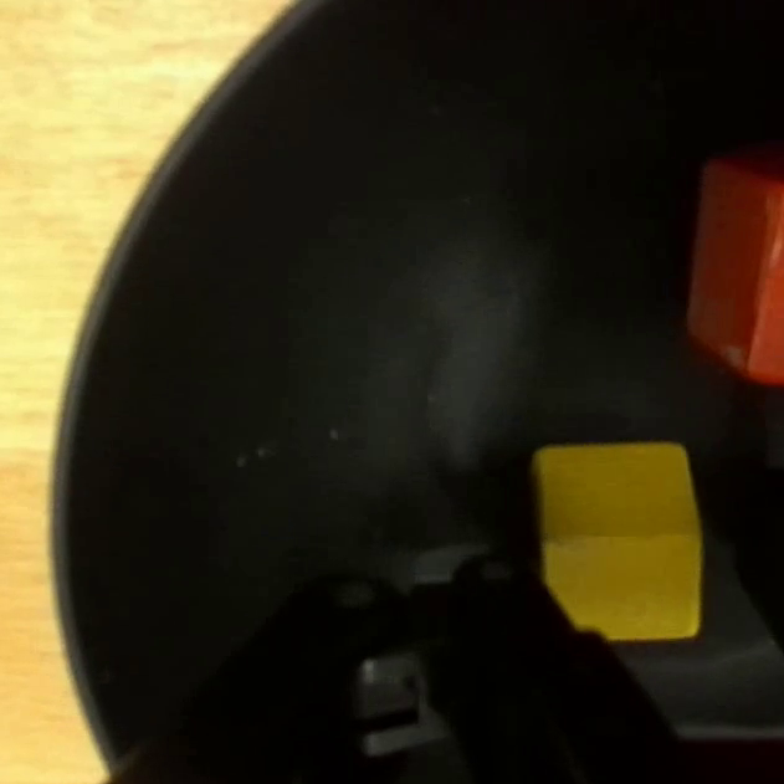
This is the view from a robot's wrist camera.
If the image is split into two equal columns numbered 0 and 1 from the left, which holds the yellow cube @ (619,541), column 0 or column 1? Column 1.
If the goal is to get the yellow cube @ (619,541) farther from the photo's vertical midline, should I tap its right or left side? Left.
